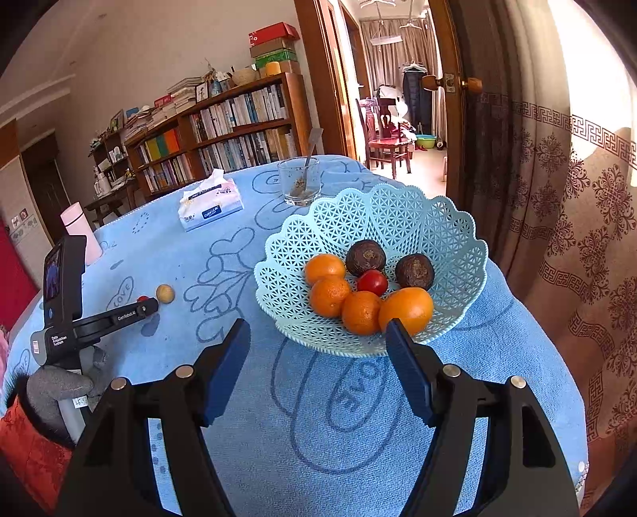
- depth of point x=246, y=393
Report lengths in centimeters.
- Roughly 17.8 cm.
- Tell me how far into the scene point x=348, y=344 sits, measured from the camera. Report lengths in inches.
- The depth is 7.2 in.
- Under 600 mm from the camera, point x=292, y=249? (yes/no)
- Yes
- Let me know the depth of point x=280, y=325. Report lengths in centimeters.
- Around 17.8 cm.
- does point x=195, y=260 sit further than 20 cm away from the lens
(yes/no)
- Yes
